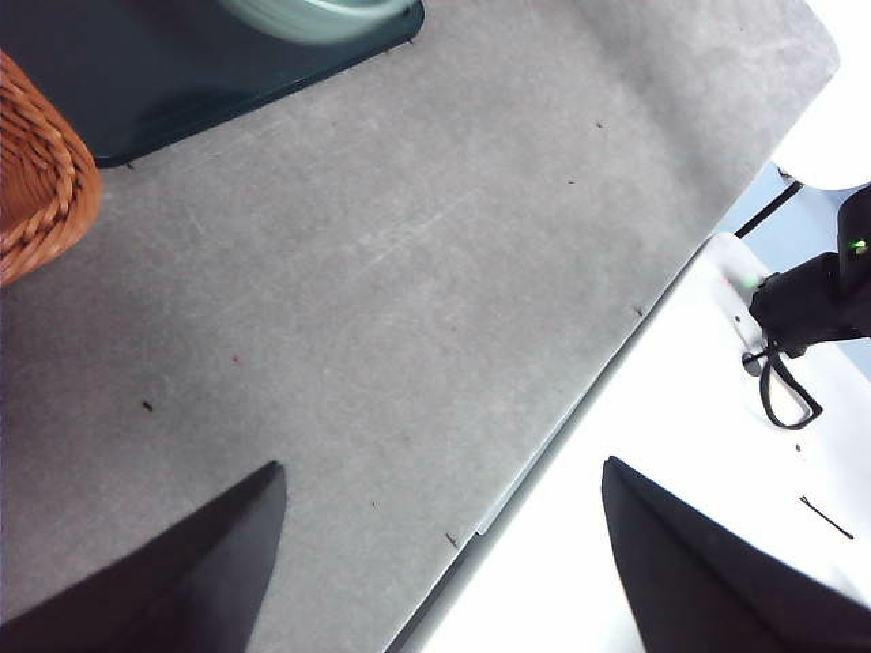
[INFO] the wicker basket near (49, 177) left or right of hand: left
[INFO] fingertip advance needed to reach the wicker basket near (49, 177): 13.2 cm
[INFO] Cam-frame fingertip up/down to face the wicker basket near (49, 177): up
